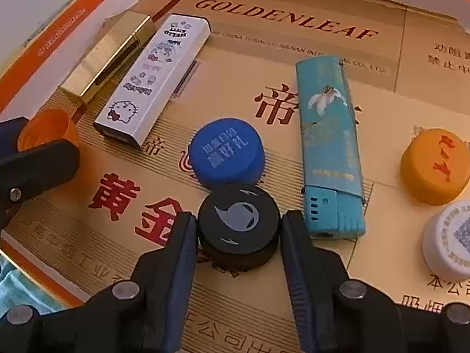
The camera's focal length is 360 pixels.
If the frame were rotated by two half-turns, where would the teal lighter located at (329, 154) sit relative to the black cap located at (240, 230), right or left? Answer: Right.
To widen the gap between the white cap located at (463, 241) and the black cap located at (240, 230), which way in the picture should the white cap located at (463, 241) be slid, right or left? Answer: Right.
Which way does the teal lighter located at (329, 154) slide in the picture if it's pulled away from the Hello Kitty lighter located at (155, 81), right or left? Answer: Right.
After turning the picture upside down, would the Hello Kitty lighter located at (155, 81) end up nearer the bottom edge than the blue cap located at (226, 154)? Answer: Yes.
If a robot misplaced the white cap located at (463, 241) onto the blue cap located at (226, 154)'s location, which direction in the image fixes it, left or right? Answer: Right.
A graduated filter darkens the photo progressively toward its top edge. Which of the blue cap located at (226, 154) or the black cap located at (240, 230) gets darkened more? Answer: The blue cap.
